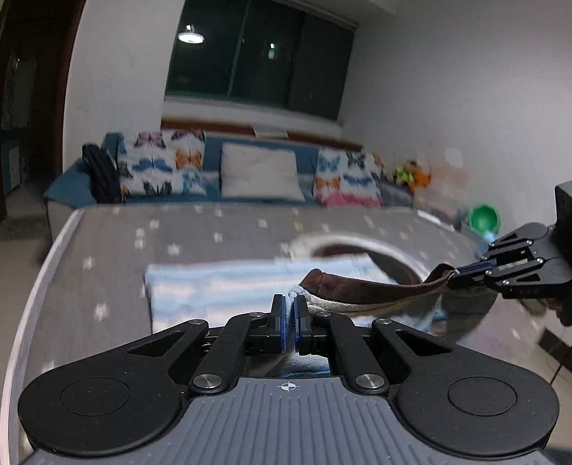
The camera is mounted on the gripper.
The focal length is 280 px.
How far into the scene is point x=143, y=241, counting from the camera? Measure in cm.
About 44.8 centimetres.
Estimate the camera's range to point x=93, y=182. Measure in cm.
About 115.2 centimetres.
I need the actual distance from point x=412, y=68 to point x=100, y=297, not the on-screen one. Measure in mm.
About 2836 millimetres.
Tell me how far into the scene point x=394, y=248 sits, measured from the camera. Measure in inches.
About 25.1 inches.
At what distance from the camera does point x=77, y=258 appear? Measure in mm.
About 352 millimetres.
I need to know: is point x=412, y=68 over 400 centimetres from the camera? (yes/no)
No.
